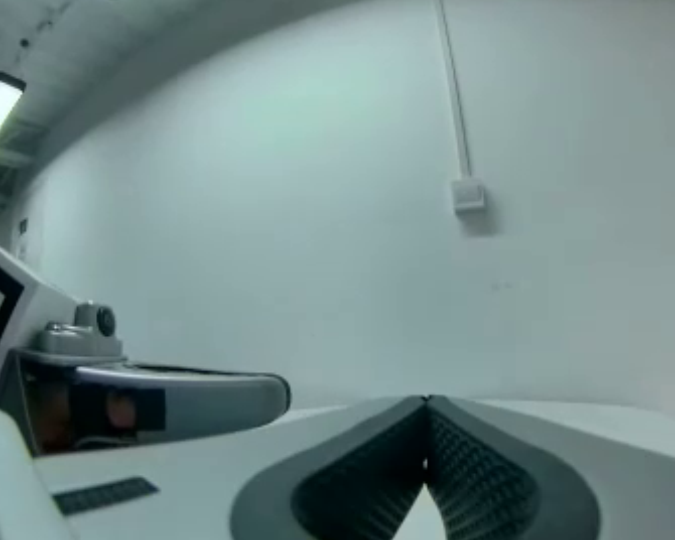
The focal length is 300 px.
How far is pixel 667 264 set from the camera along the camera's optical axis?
1.668 feet

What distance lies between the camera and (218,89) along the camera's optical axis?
1169mm

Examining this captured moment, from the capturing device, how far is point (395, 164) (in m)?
0.845

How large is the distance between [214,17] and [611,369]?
6.951 feet

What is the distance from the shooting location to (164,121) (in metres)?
1.314

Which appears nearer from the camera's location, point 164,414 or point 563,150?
point 164,414

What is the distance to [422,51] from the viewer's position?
0.809 meters

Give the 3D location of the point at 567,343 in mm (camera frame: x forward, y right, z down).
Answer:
(641, 587, 209)

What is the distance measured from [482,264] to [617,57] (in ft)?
2.631

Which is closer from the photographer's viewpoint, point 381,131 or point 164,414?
point 164,414

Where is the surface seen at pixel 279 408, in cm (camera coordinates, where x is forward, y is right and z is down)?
(16.6, -3.4, 7.5)

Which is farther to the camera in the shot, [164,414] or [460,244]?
[460,244]

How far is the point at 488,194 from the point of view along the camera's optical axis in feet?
2.401

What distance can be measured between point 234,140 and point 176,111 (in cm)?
44.7

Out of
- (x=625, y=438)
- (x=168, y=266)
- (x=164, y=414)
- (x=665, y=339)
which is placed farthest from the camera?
(x=168, y=266)

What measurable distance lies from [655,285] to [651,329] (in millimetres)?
126

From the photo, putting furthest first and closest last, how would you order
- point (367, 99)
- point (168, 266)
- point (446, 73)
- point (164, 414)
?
point (168, 266) → point (367, 99) → point (446, 73) → point (164, 414)

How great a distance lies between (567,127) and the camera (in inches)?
24.73

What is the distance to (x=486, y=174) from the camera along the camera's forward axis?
733 millimetres

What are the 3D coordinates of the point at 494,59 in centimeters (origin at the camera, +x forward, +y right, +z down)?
(71.2, 43.5, -64.3)

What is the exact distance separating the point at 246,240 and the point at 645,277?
1.238 m

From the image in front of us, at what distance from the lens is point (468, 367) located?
0.760m

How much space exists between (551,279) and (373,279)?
493 millimetres
